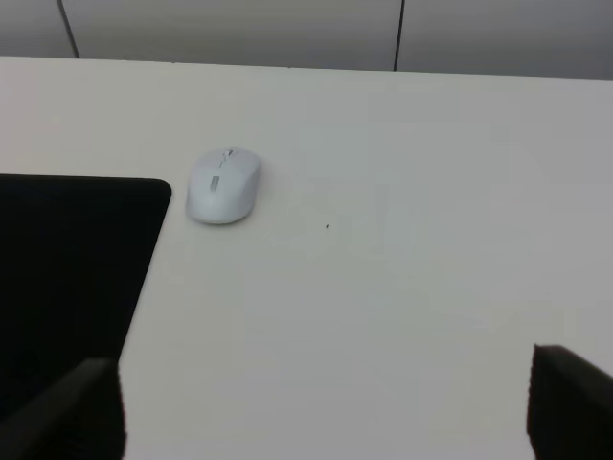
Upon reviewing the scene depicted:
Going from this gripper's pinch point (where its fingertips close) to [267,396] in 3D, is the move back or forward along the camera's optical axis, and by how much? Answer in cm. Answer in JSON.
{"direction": "forward", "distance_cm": 23.7}

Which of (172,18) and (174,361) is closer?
(174,361)

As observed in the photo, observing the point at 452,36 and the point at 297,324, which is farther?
the point at 452,36

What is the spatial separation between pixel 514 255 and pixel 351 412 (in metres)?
0.18

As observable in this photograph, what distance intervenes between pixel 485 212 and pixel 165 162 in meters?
0.28

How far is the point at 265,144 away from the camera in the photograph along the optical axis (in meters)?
0.53

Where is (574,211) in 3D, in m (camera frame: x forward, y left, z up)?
(0.465, -0.215, 0.018)

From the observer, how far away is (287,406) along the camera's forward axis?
13.85 inches

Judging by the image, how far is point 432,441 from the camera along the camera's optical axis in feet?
1.10

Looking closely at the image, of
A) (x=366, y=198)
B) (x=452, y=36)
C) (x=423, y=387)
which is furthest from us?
(x=452, y=36)

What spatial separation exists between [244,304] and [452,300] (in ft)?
0.48

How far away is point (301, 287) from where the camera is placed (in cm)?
41.5

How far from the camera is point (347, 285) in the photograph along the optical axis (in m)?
0.42

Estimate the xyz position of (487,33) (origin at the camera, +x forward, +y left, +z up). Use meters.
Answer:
(0.641, -0.201, 0.221)

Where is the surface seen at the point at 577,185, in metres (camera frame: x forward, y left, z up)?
(0.485, -0.227, 0.040)

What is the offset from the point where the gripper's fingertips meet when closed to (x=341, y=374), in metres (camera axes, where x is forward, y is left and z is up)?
(0.247, -0.019, -0.059)

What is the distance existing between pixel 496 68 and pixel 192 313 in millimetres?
473

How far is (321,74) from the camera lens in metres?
0.61

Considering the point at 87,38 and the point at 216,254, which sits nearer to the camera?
the point at 216,254

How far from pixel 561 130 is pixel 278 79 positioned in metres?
0.28

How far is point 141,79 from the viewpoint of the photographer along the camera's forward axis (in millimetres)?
610

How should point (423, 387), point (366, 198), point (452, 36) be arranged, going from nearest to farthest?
point (423, 387)
point (366, 198)
point (452, 36)

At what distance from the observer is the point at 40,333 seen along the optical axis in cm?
38.4

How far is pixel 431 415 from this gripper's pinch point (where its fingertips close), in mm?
251

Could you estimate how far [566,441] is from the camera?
104mm

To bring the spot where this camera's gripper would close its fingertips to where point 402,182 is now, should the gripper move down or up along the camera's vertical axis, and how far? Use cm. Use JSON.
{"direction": "up", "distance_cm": 7.4}

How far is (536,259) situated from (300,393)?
0.20 metres
